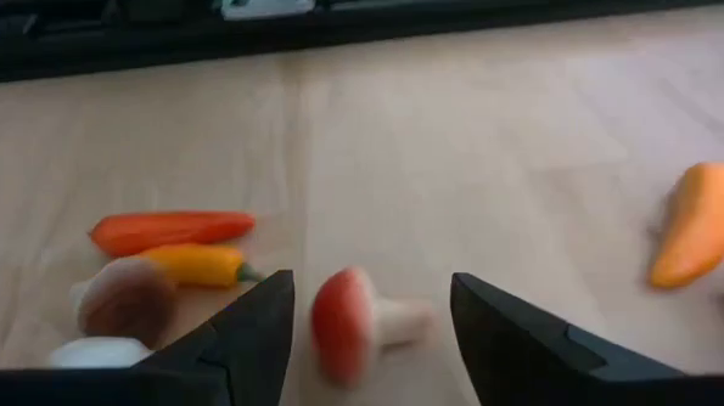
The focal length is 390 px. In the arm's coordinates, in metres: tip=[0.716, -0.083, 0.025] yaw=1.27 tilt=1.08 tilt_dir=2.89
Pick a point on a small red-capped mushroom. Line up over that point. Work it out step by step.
Small red-capped mushroom: pixel (353, 322)
Going straight down, the gripper lands at: (376, 286)
Gap right in the picture ≈ -0.007 m
Gap up in the picture ≈ -0.013 m
Picture right, in the arm's axes = (cos(yaw), sin(yaw)) = (cos(1.27), sin(1.27)) = (0.296, 0.955)
Picture up, in the arm's axes = (-sin(yaw), cos(yaw)) = (-0.955, 0.296)
Move = gap right × picture right + gap up × picture up = -0.007 × (0.296, 0.955) + (-0.013) × (-0.955, 0.296) = (0.010, -0.011) m
Goal = tip + move = (0.716, -0.083) + (0.010, -0.011) = (0.726, -0.094) m
Length of the move = √(0.010² + (-0.011)²) = 0.015 m
Lined up before moving (within 0.02 m)? 0.015 < 0.02, so yes
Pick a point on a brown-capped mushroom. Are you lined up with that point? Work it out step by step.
Brown-capped mushroom: pixel (122, 298)
Going straight down, the gripper lands at: (376, 286)
Gap right in the picture ≈ -0.067 m
Gap up in the picture ≈ -0.005 m
Picture right, in the arm's axes = (cos(yaw), sin(yaw)) = (cos(1.27), sin(1.27)) = (0.296, 0.955)
Picture up, in the arm's axes = (-sin(yaw), cos(yaw)) = (-0.955, 0.296)
Move = gap right × picture right + gap up × picture up = -0.067 × (0.296, 0.955) + (-0.005) × (-0.955, 0.296) = (-0.015, -0.065) m
Goal = tip + move = (0.716, -0.083) + (-0.015, -0.065) = (0.701, -0.148) m
Length of the move = √((-0.015)² + (-0.065)²) = 0.067 m
Lined up (within 0.02 m)? 0.067 ≥ 0.02, so no
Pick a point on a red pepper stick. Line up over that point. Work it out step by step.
Red pepper stick: pixel (170, 229)
Going straight down, the gripper lands at: (376, 286)
Gap right in the picture ≈ -0.067 m
Gap up in the picture ≈ 0.025 m
Picture right, in the arm's axes = (cos(yaw), sin(yaw)) = (cos(1.27), sin(1.27)) = (0.296, 0.955)
Picture up, in the arm's axes = (-sin(yaw), cos(yaw)) = (-0.955, 0.296)
Move = gap right × picture right + gap up × picture up = -0.067 × (0.296, 0.955) + 0.025 × (-0.955, 0.296) = (-0.044, -0.057) m
Goal = tip + move = (0.716, -0.083) + (-0.044, -0.057) = (0.672, -0.140) m
Length of the move = √((-0.044)² + (-0.057)²) = 0.072 m
Lined up before moving (within 0.02 m)? 0.072 ≥ 0.02, so no
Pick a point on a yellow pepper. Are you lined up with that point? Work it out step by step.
Yellow pepper: pixel (195, 263)
Going straight down, the gripper lands at: (376, 286)
Gap right in the picture ≈ -0.056 m
Gap up in the picture ≈ 0.012 m
Picture right, in the arm's axes = (cos(yaw), sin(yaw)) = (cos(1.27), sin(1.27)) = (0.296, 0.955)
Picture up, in the arm's axes = (-sin(yaw), cos(yaw)) = (-0.955, 0.296)
Move = gap right × picture right + gap up × picture up = -0.056 × (0.296, 0.955) + 0.012 × (-0.955, 0.296) = (-0.028, -0.050) m
Goal = tip + move = (0.716, -0.083) + (-0.028, -0.050) = (0.688, -0.133) m
Length of the move = √((-0.028)² + (-0.050)²) = 0.057 m
Lined up (within 0.02 m)? 0.057 ≥ 0.02, so no
